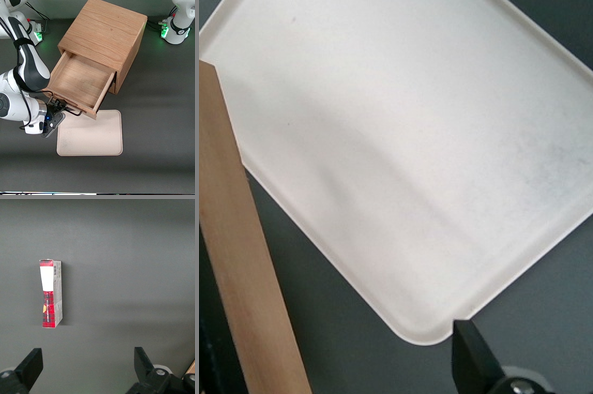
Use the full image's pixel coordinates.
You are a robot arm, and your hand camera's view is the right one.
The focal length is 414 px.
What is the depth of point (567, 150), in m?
0.333
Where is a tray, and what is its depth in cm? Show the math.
Location: (433, 134)
Edge pixels: (283, 208), (510, 2)
Size in pixels = √((510 − 283)² + (208 − 2)²) = 307 px
Actual size ≈ 27.4 cm
Distance from the camera = focal length × actual size / size in pixels = 414 × 27.4 / 307 = 36.9 cm
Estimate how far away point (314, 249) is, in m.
0.410
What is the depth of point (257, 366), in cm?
19.2
